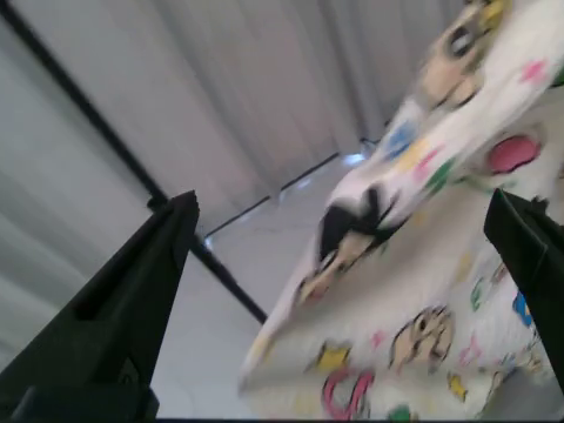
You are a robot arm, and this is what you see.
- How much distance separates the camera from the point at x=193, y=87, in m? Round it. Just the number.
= 1.33
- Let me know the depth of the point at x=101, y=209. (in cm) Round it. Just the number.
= 145
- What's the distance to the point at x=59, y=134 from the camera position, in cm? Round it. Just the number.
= 124
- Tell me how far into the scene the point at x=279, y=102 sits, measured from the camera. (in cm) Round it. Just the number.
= 149
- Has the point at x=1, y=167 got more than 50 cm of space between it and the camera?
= yep
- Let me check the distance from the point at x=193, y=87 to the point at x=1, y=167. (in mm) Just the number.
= 635
